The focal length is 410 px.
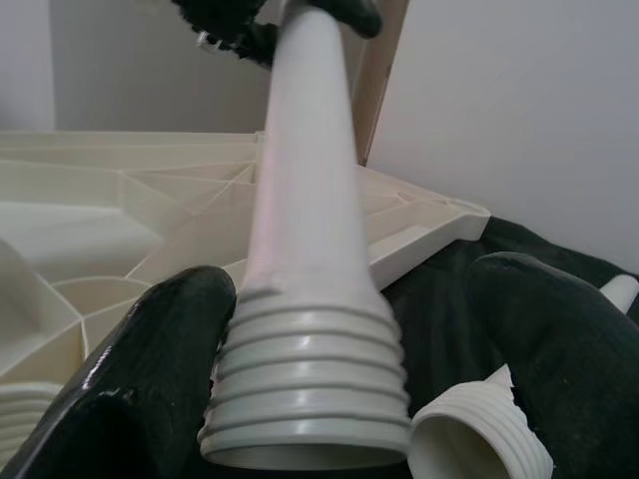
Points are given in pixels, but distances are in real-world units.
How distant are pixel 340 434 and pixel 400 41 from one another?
26.10 inches

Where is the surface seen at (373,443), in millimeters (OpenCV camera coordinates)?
(10, 37, 71)

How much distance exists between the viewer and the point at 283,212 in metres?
0.107

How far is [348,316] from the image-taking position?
0.277ft

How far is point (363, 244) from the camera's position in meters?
0.105

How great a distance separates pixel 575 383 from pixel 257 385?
0.174 ft

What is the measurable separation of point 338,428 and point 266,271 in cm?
3.7

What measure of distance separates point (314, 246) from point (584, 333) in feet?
0.183

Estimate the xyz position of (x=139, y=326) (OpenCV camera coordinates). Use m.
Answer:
(-0.029, 0.015, 0.065)

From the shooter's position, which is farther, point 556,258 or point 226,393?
point 556,258

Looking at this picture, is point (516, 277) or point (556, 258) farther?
point (556, 258)

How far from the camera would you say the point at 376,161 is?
26.18 inches

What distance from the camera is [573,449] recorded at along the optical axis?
0.063 m

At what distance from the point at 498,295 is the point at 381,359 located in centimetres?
2.8

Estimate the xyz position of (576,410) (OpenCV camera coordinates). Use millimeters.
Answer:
(40, 27, 63)

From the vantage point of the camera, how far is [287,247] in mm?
96

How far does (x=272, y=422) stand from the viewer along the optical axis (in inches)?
2.74

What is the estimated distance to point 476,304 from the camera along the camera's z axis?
0.091 m

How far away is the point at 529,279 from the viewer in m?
0.079
